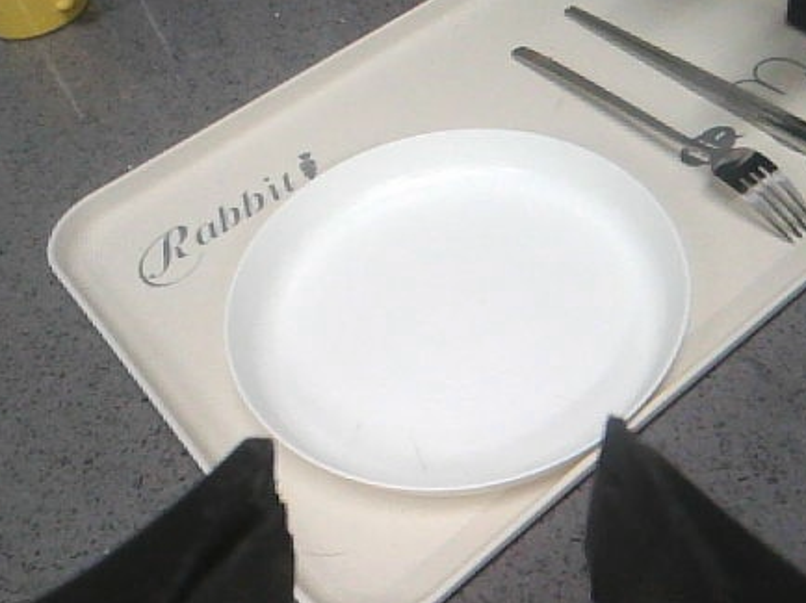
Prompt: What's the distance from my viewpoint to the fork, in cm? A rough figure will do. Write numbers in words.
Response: thirty-eight centimetres

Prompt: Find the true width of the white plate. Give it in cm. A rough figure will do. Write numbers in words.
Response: eighteen centimetres

